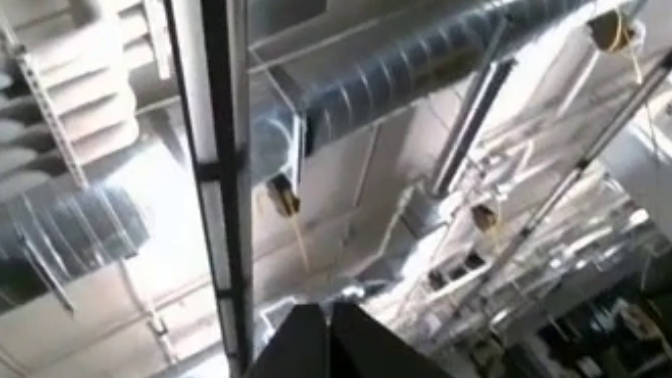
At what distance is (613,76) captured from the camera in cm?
535.2

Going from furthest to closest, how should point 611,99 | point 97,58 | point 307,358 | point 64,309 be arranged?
point 611,99
point 64,309
point 97,58
point 307,358

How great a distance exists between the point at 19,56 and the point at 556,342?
5.086 m

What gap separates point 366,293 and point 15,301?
334.2cm

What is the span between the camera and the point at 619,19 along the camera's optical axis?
4.371 metres

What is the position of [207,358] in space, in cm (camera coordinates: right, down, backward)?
(-99.1, 130.0, -492.1)

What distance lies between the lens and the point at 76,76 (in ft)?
6.500

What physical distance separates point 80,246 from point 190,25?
1247 millimetres

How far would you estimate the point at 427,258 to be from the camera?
5.596 m

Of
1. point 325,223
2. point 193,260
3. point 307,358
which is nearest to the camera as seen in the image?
point 307,358

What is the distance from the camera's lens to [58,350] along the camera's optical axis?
155.97 inches

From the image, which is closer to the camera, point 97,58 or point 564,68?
point 97,58

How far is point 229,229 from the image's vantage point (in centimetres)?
259.4

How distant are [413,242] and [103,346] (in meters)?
2.532

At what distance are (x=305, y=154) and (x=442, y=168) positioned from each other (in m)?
1.864

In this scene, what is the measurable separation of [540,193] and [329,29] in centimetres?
339.3

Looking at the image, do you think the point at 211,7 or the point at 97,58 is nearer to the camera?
the point at 211,7

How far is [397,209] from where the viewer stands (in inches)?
207.95

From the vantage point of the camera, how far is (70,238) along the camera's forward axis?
2.469m

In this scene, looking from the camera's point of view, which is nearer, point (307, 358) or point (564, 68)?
point (307, 358)

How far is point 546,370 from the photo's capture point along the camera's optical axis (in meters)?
5.638

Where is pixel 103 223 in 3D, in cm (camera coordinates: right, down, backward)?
(-92.2, 13.7, -251.6)

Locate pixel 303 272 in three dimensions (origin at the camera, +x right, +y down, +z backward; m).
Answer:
(-0.270, 0.659, -5.167)
